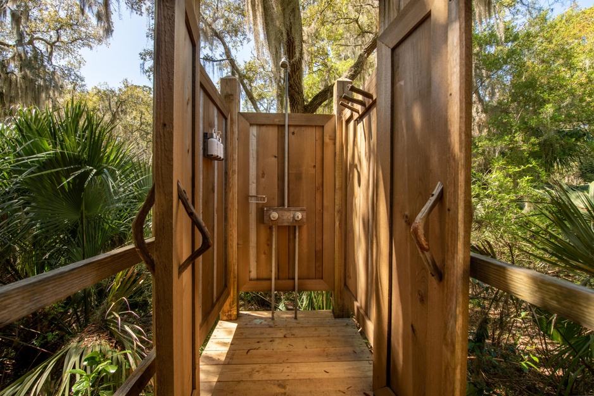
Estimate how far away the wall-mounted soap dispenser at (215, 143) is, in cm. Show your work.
Opposite edges: (214, 130), (215, 160)
True size ≈ 17.9 cm
Size in the image = √((215 - 214)² + (160 - 130)²) = 30 px
Focal length ≈ 280 px
Depth = focal length × true size / size in the image = 280 × 17.9 / 30 = 167.1 cm
